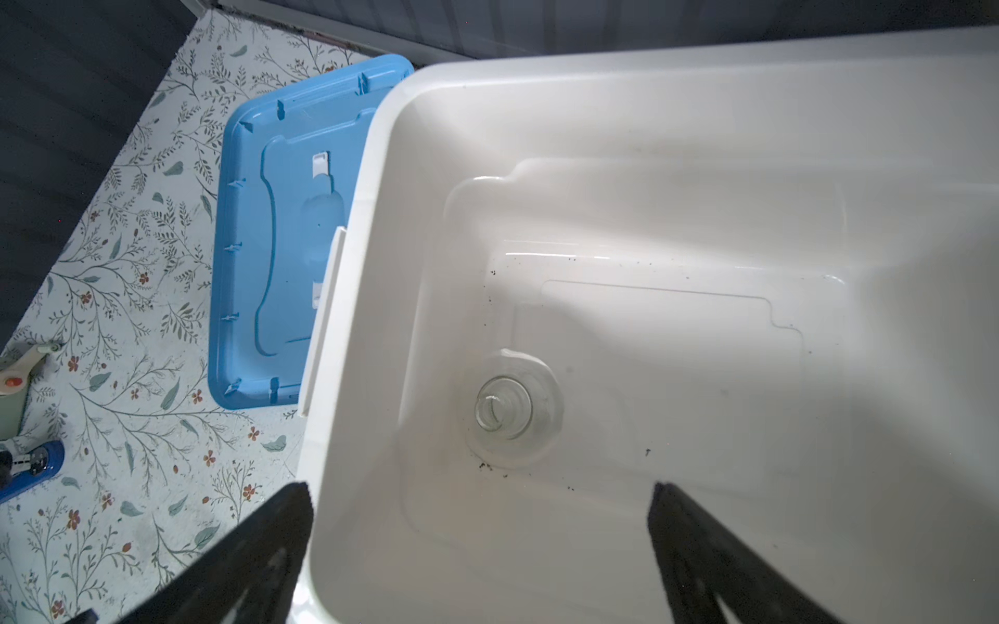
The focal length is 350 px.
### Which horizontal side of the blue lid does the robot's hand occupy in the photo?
right

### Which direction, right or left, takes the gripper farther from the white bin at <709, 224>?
left

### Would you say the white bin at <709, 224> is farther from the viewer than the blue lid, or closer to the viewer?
closer

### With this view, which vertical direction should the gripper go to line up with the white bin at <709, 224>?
up

